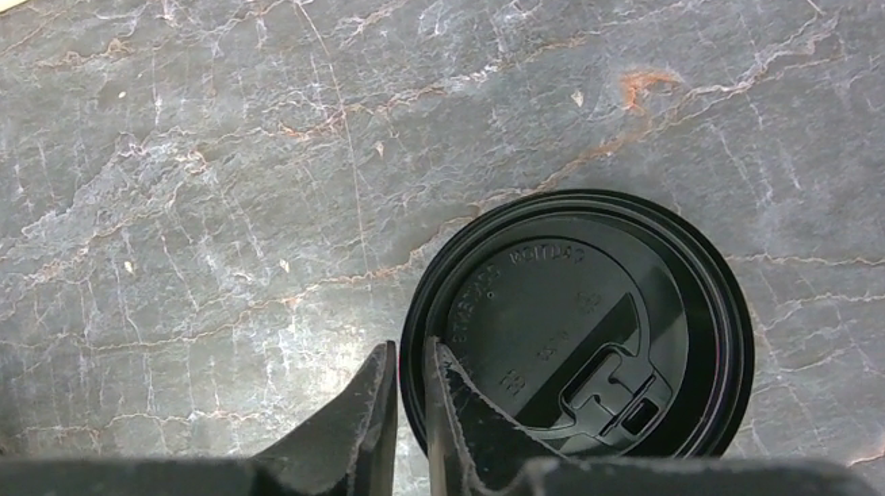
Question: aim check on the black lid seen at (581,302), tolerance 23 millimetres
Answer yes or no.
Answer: No.

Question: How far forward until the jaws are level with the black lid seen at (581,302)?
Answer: 17 millimetres ahead.

